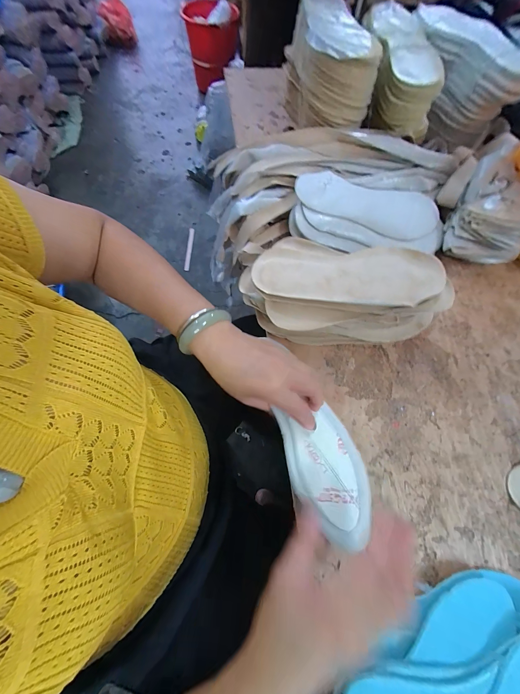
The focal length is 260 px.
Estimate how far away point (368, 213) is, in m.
0.405
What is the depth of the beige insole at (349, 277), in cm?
33.6
